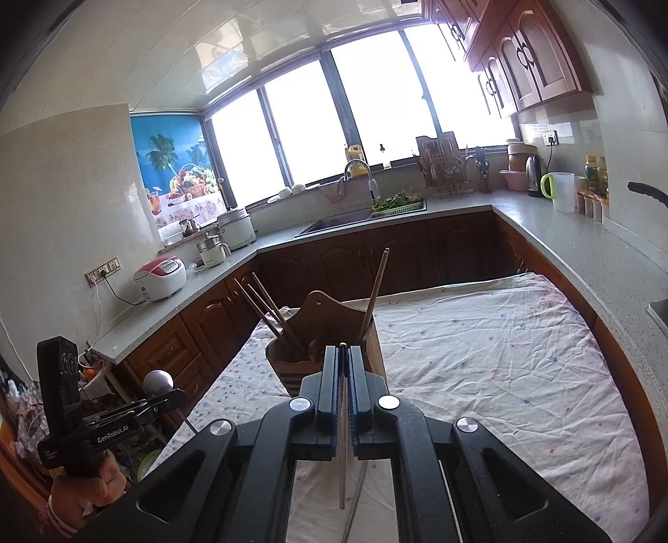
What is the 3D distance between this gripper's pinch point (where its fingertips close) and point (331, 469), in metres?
0.255

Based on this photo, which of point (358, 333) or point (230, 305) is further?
point (230, 305)

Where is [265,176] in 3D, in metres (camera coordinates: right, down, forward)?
(-0.681, -1.011, 2.144)

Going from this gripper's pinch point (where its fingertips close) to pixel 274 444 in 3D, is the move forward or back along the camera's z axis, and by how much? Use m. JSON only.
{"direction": "back", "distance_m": 0.072}

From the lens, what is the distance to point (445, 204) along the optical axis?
126.8cm

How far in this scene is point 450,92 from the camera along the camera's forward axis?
1.378 meters

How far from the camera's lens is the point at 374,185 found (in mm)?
1606

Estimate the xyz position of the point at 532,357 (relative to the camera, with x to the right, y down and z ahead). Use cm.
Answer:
(32.0, 11.7, 32.6)

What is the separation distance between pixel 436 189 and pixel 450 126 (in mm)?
598

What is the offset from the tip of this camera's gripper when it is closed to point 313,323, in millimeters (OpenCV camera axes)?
(-39, 17, 243)

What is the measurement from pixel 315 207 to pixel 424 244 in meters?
0.993

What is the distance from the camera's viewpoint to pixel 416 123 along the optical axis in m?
1.582

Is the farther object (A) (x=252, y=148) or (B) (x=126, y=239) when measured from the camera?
(A) (x=252, y=148)

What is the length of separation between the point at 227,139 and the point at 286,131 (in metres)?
0.659

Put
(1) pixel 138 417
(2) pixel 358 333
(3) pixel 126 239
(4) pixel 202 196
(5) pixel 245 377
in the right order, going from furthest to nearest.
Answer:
1. (4) pixel 202 196
2. (3) pixel 126 239
3. (5) pixel 245 377
4. (2) pixel 358 333
5. (1) pixel 138 417

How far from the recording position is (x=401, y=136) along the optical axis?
1659 mm

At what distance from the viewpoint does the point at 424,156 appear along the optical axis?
1402 millimetres

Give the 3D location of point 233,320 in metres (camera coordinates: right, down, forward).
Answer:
(-0.598, 0.194, 1.362)

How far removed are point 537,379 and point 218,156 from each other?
275.0 cm

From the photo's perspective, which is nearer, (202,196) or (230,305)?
(230,305)

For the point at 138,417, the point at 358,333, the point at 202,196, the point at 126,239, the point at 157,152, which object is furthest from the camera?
the point at 202,196

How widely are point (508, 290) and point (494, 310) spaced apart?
0.292ft

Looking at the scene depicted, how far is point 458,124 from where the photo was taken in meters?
1.480

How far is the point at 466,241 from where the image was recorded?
1.193 meters

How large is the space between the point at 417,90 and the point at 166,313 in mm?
2151

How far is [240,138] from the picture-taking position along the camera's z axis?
79.38 inches

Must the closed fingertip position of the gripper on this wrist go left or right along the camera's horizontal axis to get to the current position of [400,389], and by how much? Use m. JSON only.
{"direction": "right", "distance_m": 0.096}
